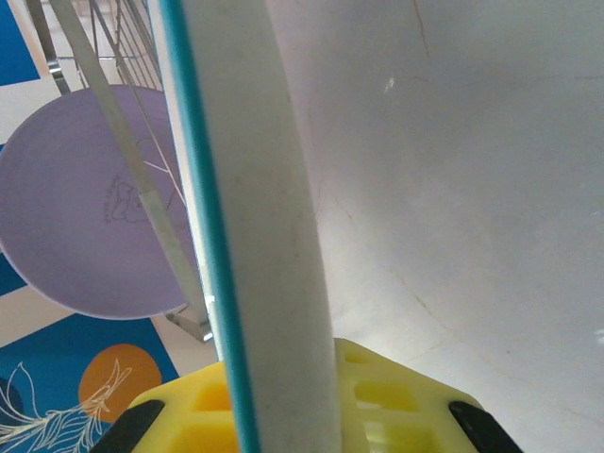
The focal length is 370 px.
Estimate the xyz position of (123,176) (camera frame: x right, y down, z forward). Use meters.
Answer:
(-0.156, -0.044, 0.325)

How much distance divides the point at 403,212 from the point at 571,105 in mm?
100

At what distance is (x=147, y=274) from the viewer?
0.314 m

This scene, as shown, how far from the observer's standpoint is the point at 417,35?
0.162 metres

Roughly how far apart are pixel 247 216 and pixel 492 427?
4.9 cm

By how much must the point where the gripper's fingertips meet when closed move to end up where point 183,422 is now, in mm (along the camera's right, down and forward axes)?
(-19, -3, -37)

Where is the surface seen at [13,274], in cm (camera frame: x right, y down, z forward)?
(-64.8, 10.8, 83.0)

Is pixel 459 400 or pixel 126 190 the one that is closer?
pixel 459 400

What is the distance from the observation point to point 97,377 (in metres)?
0.788

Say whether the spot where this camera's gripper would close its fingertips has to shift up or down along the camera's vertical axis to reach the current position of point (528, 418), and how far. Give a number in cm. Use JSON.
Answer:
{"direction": "down", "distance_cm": 7.0}

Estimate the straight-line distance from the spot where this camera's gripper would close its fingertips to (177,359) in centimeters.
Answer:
84.7

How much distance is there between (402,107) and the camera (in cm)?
18.4

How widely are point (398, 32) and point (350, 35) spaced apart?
0.032 meters

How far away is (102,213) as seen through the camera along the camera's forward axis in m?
0.319

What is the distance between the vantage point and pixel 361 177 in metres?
0.232

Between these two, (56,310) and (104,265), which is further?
(56,310)

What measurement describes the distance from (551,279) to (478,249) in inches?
1.33

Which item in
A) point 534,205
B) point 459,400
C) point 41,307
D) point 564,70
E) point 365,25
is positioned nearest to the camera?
point 459,400

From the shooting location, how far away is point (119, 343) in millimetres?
827

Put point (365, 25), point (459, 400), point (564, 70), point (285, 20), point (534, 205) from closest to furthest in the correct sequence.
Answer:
point (459, 400)
point (564, 70)
point (534, 205)
point (365, 25)
point (285, 20)

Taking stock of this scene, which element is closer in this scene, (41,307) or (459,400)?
(459,400)

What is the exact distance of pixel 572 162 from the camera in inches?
5.21

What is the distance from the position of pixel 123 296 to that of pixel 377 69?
259 millimetres

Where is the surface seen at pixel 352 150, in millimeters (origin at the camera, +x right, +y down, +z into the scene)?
(32, -47, 229)

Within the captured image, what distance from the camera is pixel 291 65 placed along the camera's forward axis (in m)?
0.244

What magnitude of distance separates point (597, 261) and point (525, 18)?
9.3cm

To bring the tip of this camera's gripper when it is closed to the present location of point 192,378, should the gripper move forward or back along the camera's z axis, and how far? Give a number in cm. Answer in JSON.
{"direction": "back", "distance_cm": 2.4}
